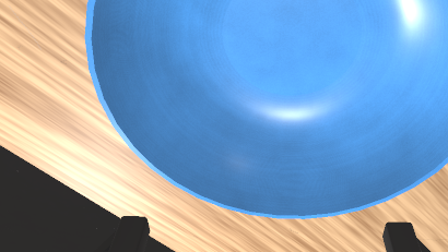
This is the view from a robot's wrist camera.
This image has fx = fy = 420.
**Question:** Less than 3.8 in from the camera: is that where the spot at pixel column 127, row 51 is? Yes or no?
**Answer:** No

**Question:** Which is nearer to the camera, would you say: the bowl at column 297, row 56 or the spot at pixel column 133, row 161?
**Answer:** The bowl at column 297, row 56

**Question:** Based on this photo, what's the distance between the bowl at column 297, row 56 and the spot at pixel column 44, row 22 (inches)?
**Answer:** Approximately 6.0 in

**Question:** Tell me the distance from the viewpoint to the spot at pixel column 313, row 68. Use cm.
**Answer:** Approximately 24.9 cm

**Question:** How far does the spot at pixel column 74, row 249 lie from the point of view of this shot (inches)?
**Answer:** Approximately 69.9 in

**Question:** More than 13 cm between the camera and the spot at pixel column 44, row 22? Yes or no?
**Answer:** Yes

